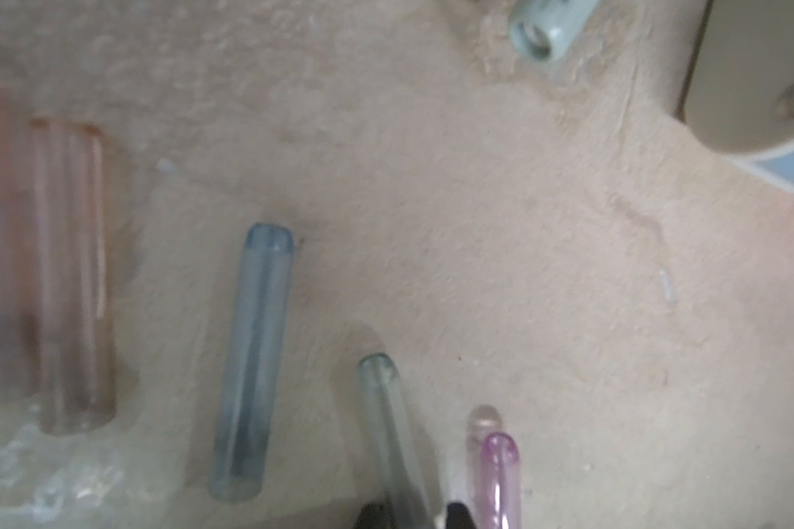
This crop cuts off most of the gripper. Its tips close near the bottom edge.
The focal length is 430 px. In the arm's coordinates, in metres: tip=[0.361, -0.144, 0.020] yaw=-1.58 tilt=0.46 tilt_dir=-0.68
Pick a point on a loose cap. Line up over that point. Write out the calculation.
Loose cap: pixel (397, 469)
Going straight down, the gripper lands at: (420, 526)
Gap right in the image ≈ -0.006 m
Gap up in the image ≈ 0.015 m
Image right, in the arm's axes = (cos(yaw), sin(yaw)) = (cos(-1.58), sin(-1.58)) = (-0.009, -1.000)
Image up, in the arm's axes = (-sin(yaw), cos(yaw)) = (1.000, -0.009)
Move = gap right · image right + gap up · image up = -0.006 · (-0.009, -1.000) + 0.015 · (1.000, -0.009) = (0.015, 0.006) m
Goal = tip + move = (0.361, -0.144) + (0.015, 0.006) = (0.376, -0.138) m
Distance to move = √(0.015² + 0.006²) = 0.016 m
Lined up before the move (within 0.02 m)? 0.016 < 0.02, so yes
